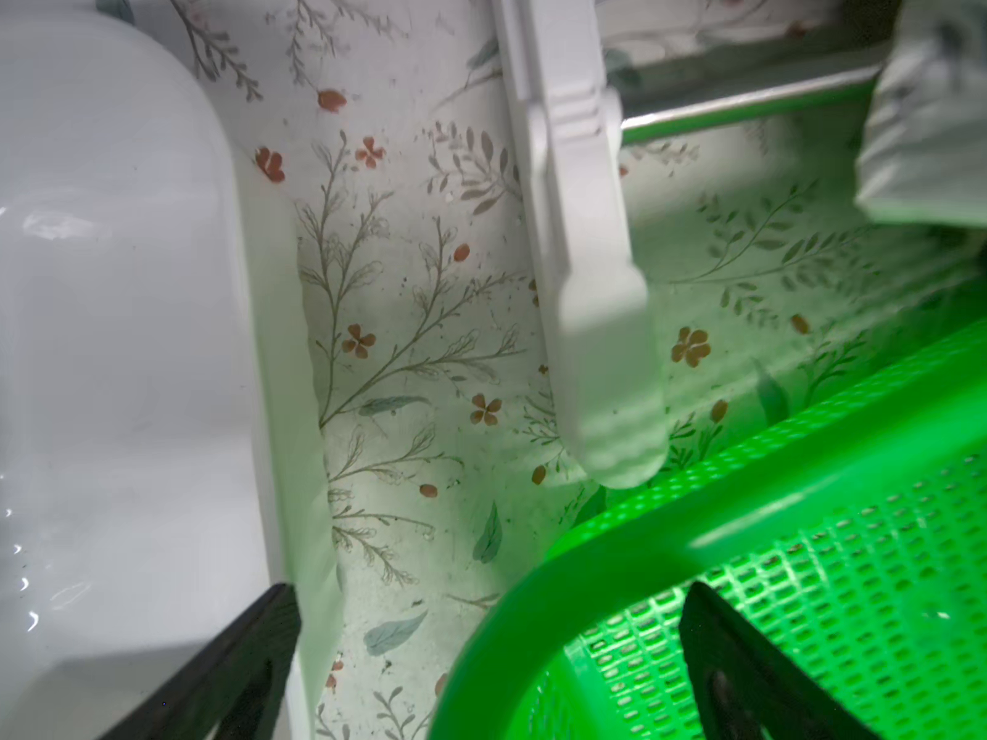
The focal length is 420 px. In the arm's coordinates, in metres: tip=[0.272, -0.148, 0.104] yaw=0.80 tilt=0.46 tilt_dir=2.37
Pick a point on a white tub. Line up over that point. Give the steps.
White tub: pixel (55, 320)
Going straight down, the gripper lands at: (487, 604)
Offset right in the picture ≈ -0.184 m
Offset up in the picture ≈ 0.070 m
Picture right, in the arm's axes = (cos(yaw), sin(yaw)) = (cos(0.80), sin(0.80)) = (0.697, 0.717)
Picture up, in the arm's axes = (-sin(yaw), cos(yaw)) = (-0.717, 0.697)
Move = offset right × picture right + offset up × picture up = -0.184 × (0.697, 0.717) + 0.070 × (-0.717, 0.697) = (-0.178, -0.083) m
Goal = tip + move = (0.272, -0.148) + (-0.178, -0.083) = (0.094, -0.231) m
Length of the move = √((-0.178)² + (-0.083)²) = 0.196 m
Lined up already (within 0.02 m)? 0.196 ≥ 0.02, so no
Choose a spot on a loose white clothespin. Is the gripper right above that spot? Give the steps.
Loose white clothespin: pixel (587, 275)
Going straight down, the gripper lands at: (487, 604)
Offset right in the picture ≈ 0.032 m
Offset up in the picture ≈ 0.079 m
Picture right, in the arm's axes = (cos(yaw), sin(yaw)) = (cos(0.80), sin(0.80)) = (0.697, 0.717)
Picture up, in the arm's axes = (-sin(yaw), cos(yaw)) = (-0.717, 0.697)
Move = offset right × picture right + offset up × picture up = 0.032 × (0.697, 0.717) + 0.079 × (-0.717, 0.697) = (-0.034, 0.078) m
Goal = tip + move = (0.272, -0.148) + (-0.034, 0.078) = (0.238, -0.070) m
Length of the move = √((-0.034)² + 0.078²) = 0.085 m
Lined up (within 0.02 m)? 0.085 ≥ 0.02, so no
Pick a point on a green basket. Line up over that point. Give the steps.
Green basket: pixel (825, 544)
Going straight down, the gripper lands at: (487, 604)
Offset right in the picture ≈ 0.143 m
Offset up in the picture ≈ -0.020 m, ignoring height (the point only appears above the landing spot because of the viewpoint)
Picture right, in the arm's axes = (cos(yaw), sin(yaw)) = (cos(0.80), sin(0.80)) = (0.697, 0.717)
Picture up, in the arm's axes = (-sin(yaw), cos(yaw)) = (-0.717, 0.697)
Move = offset right × picture right + offset up × picture up = 0.143 × (0.697, 0.717) + (-0.020) × (-0.717, 0.697) = (0.114, 0.089) m
Goal = tip + move = (0.272, -0.148) + (0.114, 0.089) = (0.386, -0.059) m
Length of the move = √(0.114² + 0.089²) = 0.145 m
Lined up already (within 0.02 m)? 0.145 ≥ 0.02, so no
